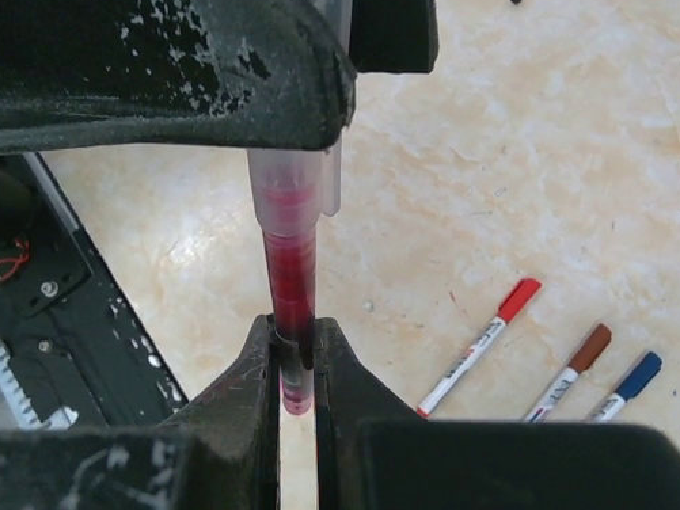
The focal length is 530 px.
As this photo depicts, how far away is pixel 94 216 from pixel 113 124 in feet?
1.499

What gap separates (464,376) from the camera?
0.416 metres

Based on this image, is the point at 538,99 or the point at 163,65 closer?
the point at 163,65

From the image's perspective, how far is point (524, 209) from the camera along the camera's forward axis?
442mm

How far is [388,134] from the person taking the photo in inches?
18.47

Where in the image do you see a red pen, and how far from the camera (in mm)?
[289,270], 115 mm

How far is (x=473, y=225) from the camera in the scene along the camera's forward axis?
17.43 inches

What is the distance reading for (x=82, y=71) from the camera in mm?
68

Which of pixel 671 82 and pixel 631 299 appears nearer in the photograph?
pixel 631 299

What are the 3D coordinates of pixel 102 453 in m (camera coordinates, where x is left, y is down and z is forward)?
(0.015, 0.012, 0.032)

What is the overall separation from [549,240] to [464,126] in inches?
4.73

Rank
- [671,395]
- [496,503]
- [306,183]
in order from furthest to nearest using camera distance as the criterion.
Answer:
1. [671,395]
2. [306,183]
3. [496,503]

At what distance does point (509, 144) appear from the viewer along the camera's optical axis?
45.6 cm

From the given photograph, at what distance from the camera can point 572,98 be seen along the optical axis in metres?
0.460

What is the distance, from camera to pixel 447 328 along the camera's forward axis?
1.397ft

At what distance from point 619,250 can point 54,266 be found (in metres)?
0.477

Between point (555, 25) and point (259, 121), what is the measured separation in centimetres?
50.3

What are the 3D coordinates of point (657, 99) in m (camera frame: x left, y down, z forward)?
(-0.268, -0.131, 0.453)

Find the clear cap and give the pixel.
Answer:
(295, 183)
